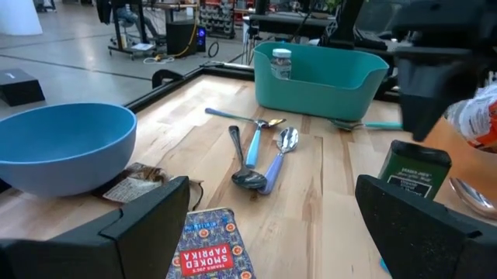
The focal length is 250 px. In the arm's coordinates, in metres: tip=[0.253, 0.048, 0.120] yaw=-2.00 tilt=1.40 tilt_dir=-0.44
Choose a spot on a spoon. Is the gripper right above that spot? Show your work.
Spoon: at (247, 178)
Where the gripper would land: below the image
Error right in the image ≈ -0.006 m
Error up in the image ≈ 0.165 m
Image right, in the arm's axes = (cos(yaw), sin(yaw)) = (cos(-2.00), sin(-2.00)) = (-0.416, -0.909)
Image up, in the arm's axes = (-sin(yaw), cos(yaw)) = (0.909, -0.416)
Move = error right * image right + error up * image up = -0.006 * (-0.416, -0.909) + 0.165 * (0.909, -0.416) = (0.152, -0.063) m
Target = tip + move = (0.253, 0.048) + (0.152, -0.063) = (0.405, -0.015) m
Length of the move = sqrt(0.152^2 + (-0.063)^2) = 0.165 m
Lined up (within 0.02 m)? 0.165 >= 0.02, so no
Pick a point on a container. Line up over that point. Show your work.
Container: at (328, 91)
Where the gripper would land: below the image
Error right in the image ≈ 0.141 m
Error up in the image ≈ 0.372 m
Image right, in the arm's axes = (cos(yaw), sin(yaw)) = (cos(-2.00), sin(-2.00)) = (-0.416, -0.909)
Image up, in the arm's axes = (-sin(yaw), cos(yaw)) = (0.909, -0.416)
Move = error right * image right + error up * image up = 0.141 * (-0.416, -0.909) + 0.372 * (0.909, -0.416) = (0.279, -0.283) m
Target = tip + move = (0.253, 0.048) + (0.279, -0.283) = (0.532, -0.235) m
Length of the move = sqrt(0.279^2 + (-0.283)^2) = 0.397 m
Lined up before the move (within 0.02 m)? 0.397 >= 0.02, so no
